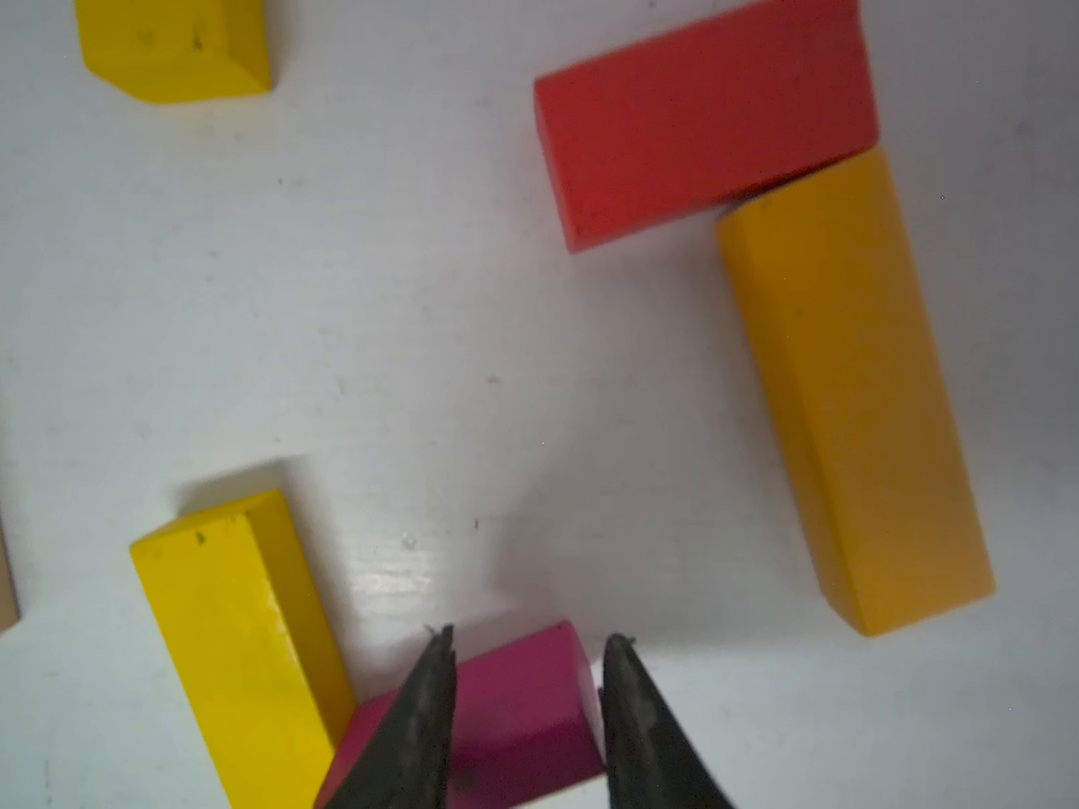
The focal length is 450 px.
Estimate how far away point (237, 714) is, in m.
0.105
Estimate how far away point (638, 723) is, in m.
0.072
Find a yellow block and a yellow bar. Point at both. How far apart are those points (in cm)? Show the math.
Yellow block: pixel (815, 245), depth ≈ 8.8 cm
Yellow bar: pixel (168, 48), depth ≈ 8.6 cm
Difference in the image plane ≈ 12.9 cm
Depth difference = 8.8 - 8.6 = 0.2 cm
Straight-line distance = sqrt(difference in the image plane^2 + depth difference^2) = sqrt(12.9^2 + 0.2^2) = 12.9 cm
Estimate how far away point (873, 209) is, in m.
0.087
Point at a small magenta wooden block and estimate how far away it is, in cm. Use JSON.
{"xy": [527, 723], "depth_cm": 8.7}
